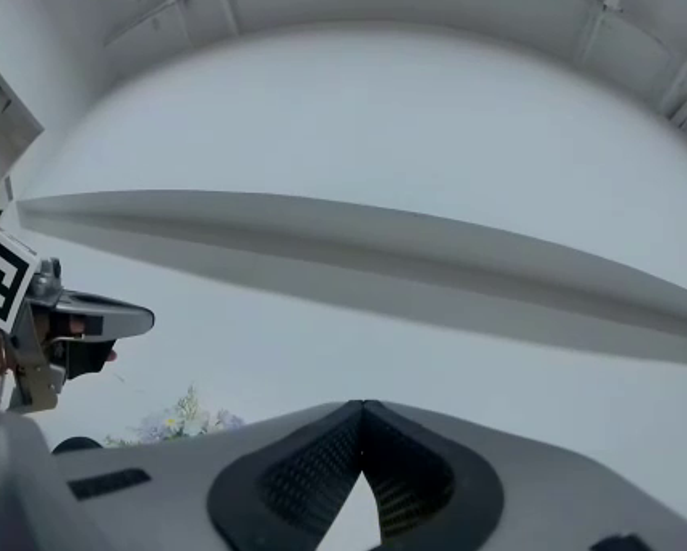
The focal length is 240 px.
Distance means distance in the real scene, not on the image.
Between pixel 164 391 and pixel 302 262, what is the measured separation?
462 millimetres

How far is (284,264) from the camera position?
589 millimetres

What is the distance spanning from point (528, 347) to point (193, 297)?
0.816 metres

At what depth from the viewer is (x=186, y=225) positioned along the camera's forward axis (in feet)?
2.280

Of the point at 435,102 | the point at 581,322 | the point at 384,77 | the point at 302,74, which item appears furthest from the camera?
the point at 302,74

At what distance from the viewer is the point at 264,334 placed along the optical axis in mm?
519

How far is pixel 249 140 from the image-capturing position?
566 mm

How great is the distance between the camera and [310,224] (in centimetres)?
53.5

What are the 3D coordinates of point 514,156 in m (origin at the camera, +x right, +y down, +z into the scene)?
(0.387, -0.281, 0.450)

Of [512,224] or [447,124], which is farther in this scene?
[447,124]

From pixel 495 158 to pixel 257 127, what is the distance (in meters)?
0.594

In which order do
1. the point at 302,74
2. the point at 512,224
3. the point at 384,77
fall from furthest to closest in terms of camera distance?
the point at 302,74 > the point at 384,77 > the point at 512,224

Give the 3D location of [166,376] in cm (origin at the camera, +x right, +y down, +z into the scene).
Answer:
(-43.6, 23.8, 49.9)

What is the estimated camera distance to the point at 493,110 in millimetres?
522

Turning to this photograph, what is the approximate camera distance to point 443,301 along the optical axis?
50.1 cm

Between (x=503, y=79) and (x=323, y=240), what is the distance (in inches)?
31.91

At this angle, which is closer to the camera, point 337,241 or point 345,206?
point 345,206

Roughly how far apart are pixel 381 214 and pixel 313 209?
0.450 ft

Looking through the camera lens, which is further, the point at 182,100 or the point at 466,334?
the point at 182,100

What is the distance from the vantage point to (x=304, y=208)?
485mm

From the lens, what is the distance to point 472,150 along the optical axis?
46.7 cm

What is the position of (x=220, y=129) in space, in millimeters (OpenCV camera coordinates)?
(-358, -418, 612)

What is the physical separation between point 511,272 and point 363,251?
1.162 feet
